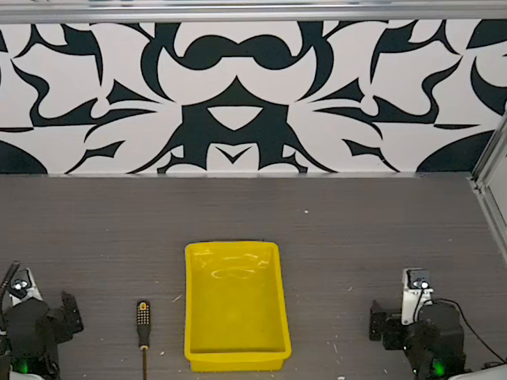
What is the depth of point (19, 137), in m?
1.205
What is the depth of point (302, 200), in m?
1.261
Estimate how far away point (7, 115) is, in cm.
116.0
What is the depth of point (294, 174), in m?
1.279
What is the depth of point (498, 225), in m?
1.210
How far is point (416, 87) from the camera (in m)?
1.103
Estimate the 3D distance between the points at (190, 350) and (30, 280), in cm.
28.5
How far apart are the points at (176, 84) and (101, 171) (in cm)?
30.3
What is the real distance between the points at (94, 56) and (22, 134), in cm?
28.5
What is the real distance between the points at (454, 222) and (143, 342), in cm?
73.7
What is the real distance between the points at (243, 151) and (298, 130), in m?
0.133
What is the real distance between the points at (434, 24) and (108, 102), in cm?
66.8
